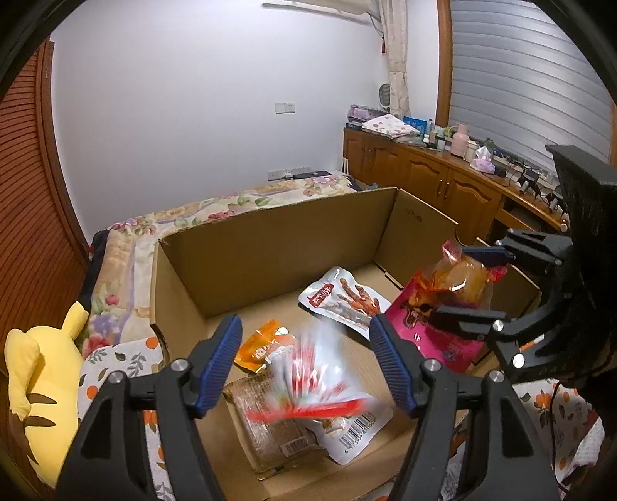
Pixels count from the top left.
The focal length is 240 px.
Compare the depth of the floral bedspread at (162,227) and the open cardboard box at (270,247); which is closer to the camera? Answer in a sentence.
That would be the open cardboard box.
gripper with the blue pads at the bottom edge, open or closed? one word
Open
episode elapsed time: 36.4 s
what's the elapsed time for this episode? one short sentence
The elapsed time is 36.4 s.
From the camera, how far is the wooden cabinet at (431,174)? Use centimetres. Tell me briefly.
Looks like 131.2 cm.
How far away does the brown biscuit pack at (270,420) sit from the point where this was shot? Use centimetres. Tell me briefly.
Maybe 15.7 cm.
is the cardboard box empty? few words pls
No, packets inside
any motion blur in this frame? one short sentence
Yes, a red and white packet over the box is motion-blurred while the rest is fairly sharp.
